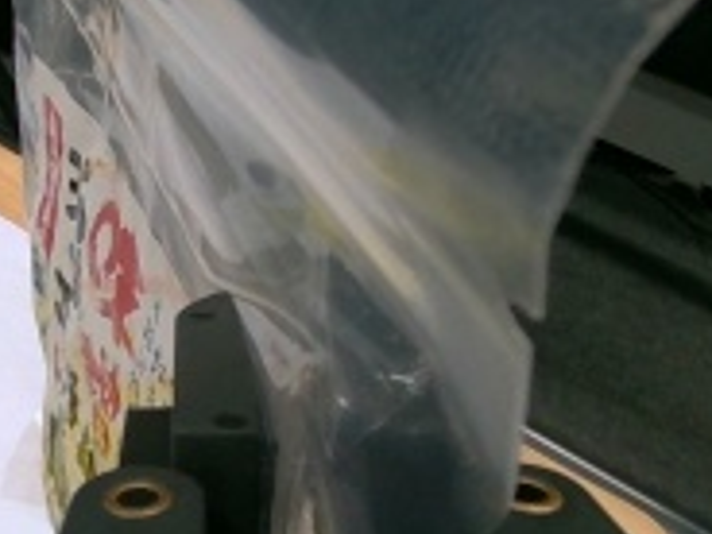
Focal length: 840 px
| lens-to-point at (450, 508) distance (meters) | 0.07 |
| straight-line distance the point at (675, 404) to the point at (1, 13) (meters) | 1.47 |
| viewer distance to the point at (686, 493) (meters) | 1.45 |
